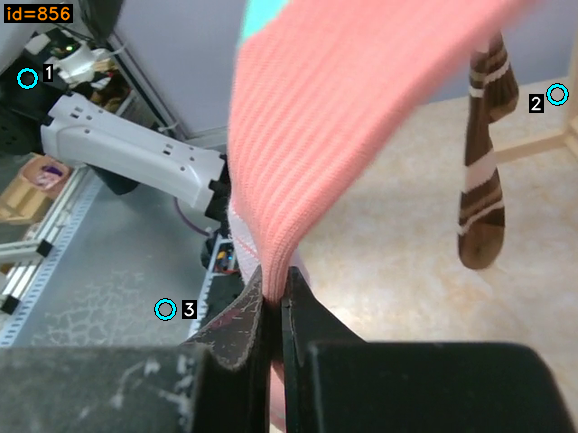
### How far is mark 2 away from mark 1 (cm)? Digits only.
69.4

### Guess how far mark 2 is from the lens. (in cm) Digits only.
56.9

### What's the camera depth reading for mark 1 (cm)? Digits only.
41.7

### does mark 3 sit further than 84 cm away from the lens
no

